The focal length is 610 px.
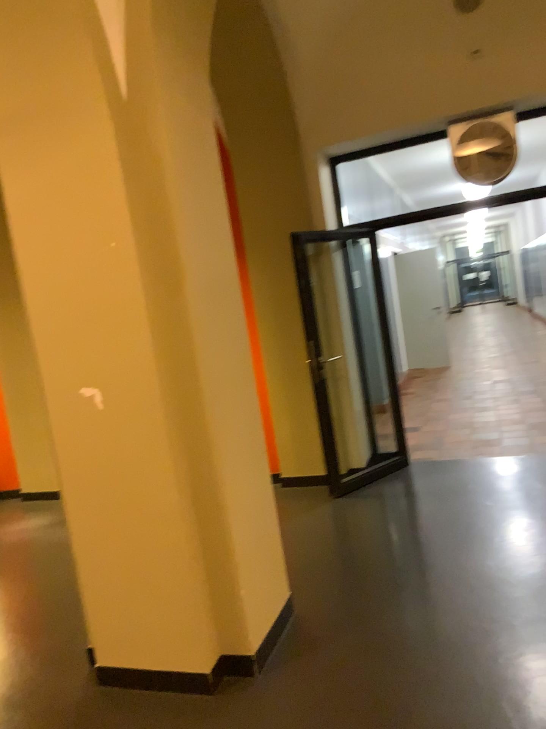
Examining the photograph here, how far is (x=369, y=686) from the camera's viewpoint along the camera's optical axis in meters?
2.30

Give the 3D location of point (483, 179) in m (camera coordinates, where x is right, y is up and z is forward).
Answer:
(1.59, 1.33, 4.56)

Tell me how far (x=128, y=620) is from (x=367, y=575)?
1.31m

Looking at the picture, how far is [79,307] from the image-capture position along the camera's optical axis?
94.9 inches

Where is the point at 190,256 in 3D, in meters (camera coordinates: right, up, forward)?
(-0.33, 0.40, 2.43)

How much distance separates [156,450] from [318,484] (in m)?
2.75

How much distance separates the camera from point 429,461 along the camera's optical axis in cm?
497

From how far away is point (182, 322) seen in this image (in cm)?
241

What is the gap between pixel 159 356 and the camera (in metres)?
2.39

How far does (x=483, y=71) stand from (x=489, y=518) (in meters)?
3.07

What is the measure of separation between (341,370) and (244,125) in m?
2.06

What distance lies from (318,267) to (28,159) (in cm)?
262

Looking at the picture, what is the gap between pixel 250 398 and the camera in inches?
111

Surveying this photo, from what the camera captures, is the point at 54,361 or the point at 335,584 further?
the point at 335,584

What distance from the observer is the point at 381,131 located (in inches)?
180

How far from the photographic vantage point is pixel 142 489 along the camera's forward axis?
2422 millimetres

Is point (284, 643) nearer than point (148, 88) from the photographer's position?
No

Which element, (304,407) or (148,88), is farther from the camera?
(304,407)

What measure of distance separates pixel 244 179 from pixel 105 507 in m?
3.09

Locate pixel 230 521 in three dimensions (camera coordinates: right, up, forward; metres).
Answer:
(-0.17, -0.67, 2.48)

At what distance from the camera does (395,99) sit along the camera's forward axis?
178 inches

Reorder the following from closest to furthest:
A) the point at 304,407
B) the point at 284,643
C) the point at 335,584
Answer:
the point at 284,643
the point at 335,584
the point at 304,407

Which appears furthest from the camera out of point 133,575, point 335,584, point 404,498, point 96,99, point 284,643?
point 404,498
